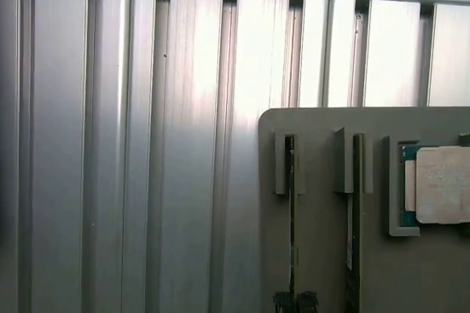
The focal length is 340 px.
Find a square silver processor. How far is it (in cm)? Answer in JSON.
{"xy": [452, 174], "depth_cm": 18.6}
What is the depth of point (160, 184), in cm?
20.6
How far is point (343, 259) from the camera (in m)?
0.200
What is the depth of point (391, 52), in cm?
20.3
